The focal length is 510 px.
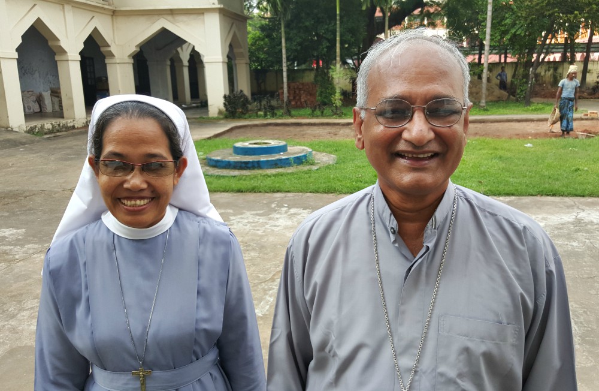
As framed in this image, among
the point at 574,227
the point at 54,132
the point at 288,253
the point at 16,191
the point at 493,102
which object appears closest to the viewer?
the point at 288,253

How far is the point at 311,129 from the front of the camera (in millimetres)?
16422

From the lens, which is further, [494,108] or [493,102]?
[493,102]

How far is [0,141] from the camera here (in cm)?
1327

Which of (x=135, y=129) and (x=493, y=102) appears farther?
(x=493, y=102)

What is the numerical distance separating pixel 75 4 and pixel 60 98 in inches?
185

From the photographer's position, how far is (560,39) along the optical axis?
29.8 m

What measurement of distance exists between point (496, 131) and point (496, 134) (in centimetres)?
52

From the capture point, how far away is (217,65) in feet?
64.2

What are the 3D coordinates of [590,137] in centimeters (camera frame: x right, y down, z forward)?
(659, -131, 1164)

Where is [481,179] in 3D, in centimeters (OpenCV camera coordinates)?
(278, -25, 786)

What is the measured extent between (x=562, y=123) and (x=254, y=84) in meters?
20.6

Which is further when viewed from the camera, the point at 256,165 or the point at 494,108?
the point at 494,108

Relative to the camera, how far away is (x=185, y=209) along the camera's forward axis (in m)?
2.02

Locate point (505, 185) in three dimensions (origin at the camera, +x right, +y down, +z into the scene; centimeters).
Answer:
(293, -14, 731)

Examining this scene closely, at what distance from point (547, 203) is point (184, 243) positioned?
5822 mm

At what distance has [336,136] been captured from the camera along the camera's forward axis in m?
14.5

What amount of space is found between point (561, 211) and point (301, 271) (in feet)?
18.2

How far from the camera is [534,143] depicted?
36.4 feet

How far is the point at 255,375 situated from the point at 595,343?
2471 mm

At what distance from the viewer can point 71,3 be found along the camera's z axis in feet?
54.6

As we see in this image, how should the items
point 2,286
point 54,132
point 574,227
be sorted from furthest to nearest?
point 54,132
point 574,227
point 2,286

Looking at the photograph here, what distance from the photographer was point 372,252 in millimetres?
1499
